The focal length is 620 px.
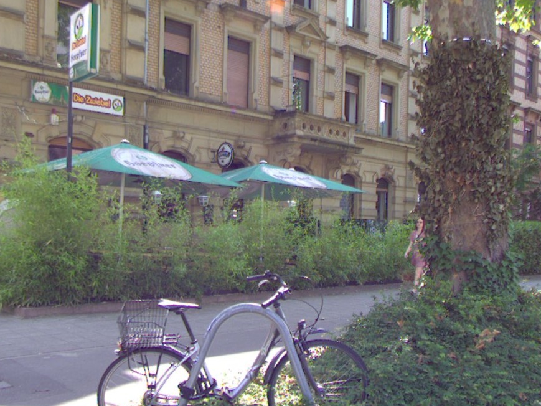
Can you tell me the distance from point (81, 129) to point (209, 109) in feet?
14.9

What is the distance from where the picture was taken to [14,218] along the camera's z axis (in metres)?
10.1

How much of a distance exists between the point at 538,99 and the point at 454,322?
3514 cm

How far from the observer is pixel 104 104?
637 inches

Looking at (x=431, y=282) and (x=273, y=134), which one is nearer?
(x=431, y=282)

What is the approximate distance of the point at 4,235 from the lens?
34.0 ft

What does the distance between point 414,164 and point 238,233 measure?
16.9 ft

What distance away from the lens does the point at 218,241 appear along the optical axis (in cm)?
1132

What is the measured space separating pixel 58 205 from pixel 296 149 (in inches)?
467

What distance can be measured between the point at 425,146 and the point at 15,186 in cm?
642

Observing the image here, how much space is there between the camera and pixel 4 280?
9442 mm

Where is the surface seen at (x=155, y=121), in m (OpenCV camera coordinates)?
(-3.32, -2.27, 17.70)

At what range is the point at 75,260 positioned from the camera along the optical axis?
933 centimetres

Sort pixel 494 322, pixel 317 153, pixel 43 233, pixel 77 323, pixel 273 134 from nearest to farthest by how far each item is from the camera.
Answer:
pixel 494 322, pixel 77 323, pixel 43 233, pixel 273 134, pixel 317 153

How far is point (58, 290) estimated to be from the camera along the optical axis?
940cm

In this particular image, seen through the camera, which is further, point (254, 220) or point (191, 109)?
point (191, 109)

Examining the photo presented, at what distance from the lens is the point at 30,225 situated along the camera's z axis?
9.39 m

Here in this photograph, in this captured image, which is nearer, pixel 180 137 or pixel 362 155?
pixel 180 137

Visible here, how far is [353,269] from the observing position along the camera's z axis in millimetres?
14493

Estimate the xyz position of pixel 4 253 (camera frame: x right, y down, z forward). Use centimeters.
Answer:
(-418, 76, 937)

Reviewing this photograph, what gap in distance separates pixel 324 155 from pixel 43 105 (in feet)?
36.2

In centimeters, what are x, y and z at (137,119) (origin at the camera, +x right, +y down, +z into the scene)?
(-371, -222, 1707)

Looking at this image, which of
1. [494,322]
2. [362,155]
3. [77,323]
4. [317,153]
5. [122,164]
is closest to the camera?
[494,322]
